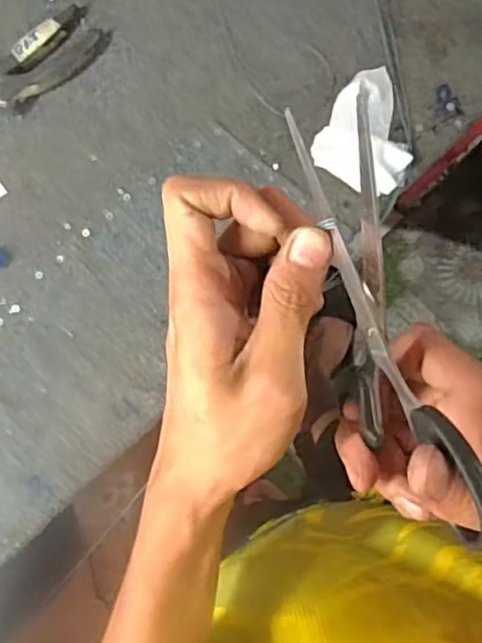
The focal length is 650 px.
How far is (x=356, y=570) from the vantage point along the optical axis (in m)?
0.368

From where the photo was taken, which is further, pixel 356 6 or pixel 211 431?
pixel 356 6

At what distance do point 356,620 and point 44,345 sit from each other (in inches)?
14.61

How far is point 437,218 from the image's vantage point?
59.42 inches

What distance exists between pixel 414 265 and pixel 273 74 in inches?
39.36

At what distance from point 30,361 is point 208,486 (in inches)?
14.09

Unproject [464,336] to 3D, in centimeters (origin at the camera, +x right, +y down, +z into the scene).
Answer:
(51.3, 3.4, 151.3)

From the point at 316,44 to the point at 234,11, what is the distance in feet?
0.274

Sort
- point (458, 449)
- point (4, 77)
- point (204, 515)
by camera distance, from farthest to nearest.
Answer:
point (4, 77)
point (204, 515)
point (458, 449)

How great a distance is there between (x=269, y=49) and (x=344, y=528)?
16.82 inches

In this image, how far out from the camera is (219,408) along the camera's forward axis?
0.250 m

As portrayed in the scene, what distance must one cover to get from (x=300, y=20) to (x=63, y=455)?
1.497 feet

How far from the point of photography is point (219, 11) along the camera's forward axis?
23.69 inches

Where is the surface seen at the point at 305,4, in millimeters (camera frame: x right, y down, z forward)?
(60, -297, 603)

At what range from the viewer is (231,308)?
0.254 m

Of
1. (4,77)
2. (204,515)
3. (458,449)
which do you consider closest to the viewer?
(458,449)

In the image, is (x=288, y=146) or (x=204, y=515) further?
(x=288, y=146)

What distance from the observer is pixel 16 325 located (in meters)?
0.580

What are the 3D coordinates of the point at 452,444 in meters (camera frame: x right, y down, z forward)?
(0.073, 0.042, 0.226)

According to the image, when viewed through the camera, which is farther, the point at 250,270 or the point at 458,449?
the point at 250,270

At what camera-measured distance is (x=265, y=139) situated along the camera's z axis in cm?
59.7

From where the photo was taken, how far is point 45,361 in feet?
1.895

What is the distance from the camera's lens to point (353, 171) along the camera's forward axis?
0.591m
